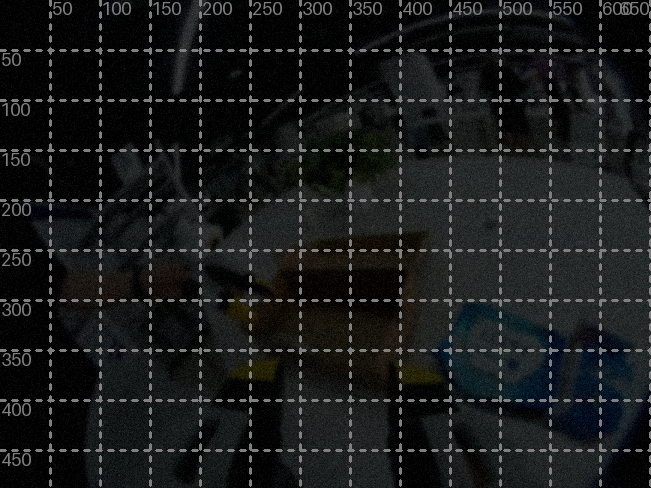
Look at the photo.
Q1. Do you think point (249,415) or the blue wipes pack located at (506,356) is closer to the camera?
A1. point (249,415)

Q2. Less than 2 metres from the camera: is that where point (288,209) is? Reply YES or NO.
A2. YES

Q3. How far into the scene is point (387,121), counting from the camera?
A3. ~4.76 metres

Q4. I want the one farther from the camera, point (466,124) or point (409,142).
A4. point (409,142)

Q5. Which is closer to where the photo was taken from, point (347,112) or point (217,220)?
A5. point (217,220)

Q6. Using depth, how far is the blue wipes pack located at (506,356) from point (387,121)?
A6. ~6.15 metres

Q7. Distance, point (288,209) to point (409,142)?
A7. ~3.34 metres

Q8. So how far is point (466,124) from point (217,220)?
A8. ~3.54 metres

